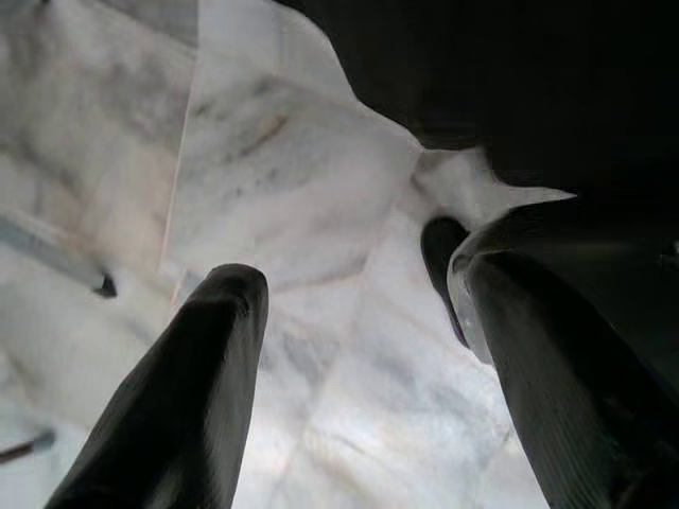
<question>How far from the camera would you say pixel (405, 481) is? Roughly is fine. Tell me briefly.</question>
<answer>About 67 cm from the camera.</answer>
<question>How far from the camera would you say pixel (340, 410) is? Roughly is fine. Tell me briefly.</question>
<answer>About 66 cm from the camera.</answer>
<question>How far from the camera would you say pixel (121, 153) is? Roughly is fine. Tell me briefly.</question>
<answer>About 64 cm from the camera.</answer>
